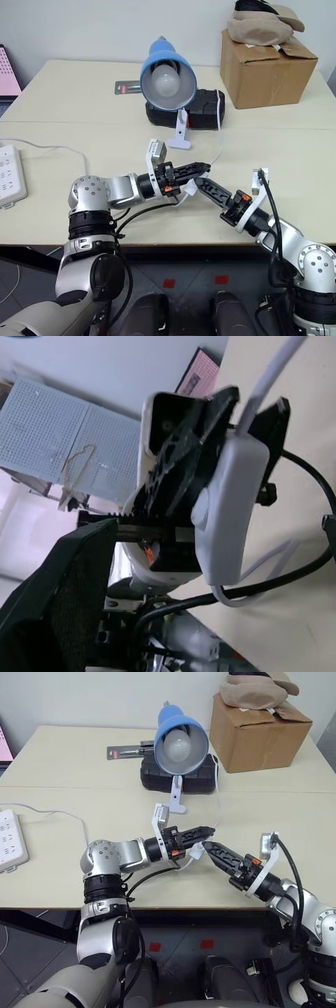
Relative to the camera, the switch located at (228, 496) sits at a depth of 0.094 m.
In this photo, of the point at (221, 561) and the point at (149, 526), the one closer to the camera is the point at (221, 561).
By my estimate, the point at (316, 652) is 0.185 m from the camera.
From the viewpoint of this photo, the point at (275, 407) is 0.092 m away.
In this image, the depth of the point at (213, 567) is roughly 0.102 m.
From the camera's viewpoint, the farther of the point at (207, 580) and the point at (138, 512) is the point at (138, 512).
The switch located at (228, 496) lies at a distance from the point at (213, 567) of about 0.025 m.
